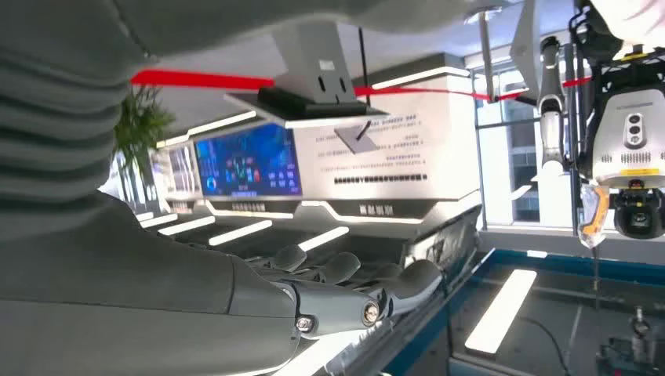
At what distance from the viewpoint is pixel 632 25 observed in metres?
0.480
